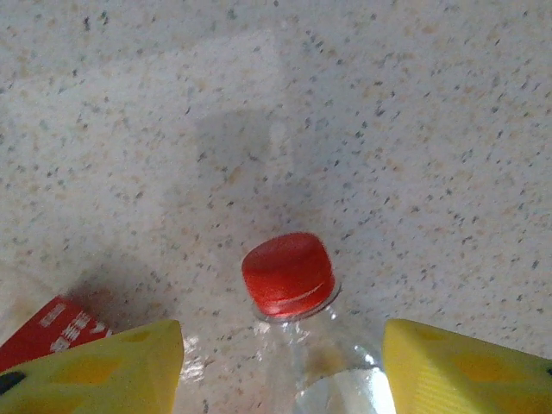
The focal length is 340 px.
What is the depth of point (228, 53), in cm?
12.9
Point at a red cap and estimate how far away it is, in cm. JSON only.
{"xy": [288, 276], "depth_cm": 10.4}
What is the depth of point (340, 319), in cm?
15.9
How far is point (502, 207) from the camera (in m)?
0.158
